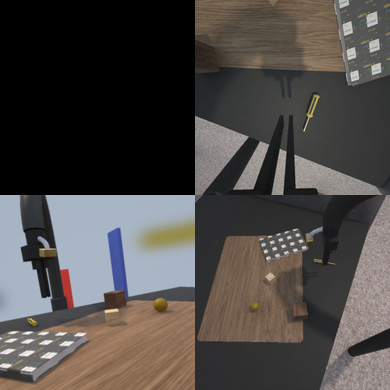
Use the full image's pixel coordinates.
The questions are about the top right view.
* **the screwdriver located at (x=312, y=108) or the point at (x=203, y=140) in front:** screwdriver located at (x=312, y=108)
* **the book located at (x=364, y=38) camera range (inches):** 6.2
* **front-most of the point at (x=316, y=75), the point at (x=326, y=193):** point at (x=316, y=75)
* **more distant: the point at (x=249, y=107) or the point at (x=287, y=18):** point at (x=249, y=107)
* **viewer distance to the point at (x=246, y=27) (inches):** 6.7
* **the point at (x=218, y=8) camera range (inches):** 6.5
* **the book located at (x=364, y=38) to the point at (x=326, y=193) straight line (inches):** 99.7
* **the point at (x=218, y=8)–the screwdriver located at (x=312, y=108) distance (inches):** 12.3
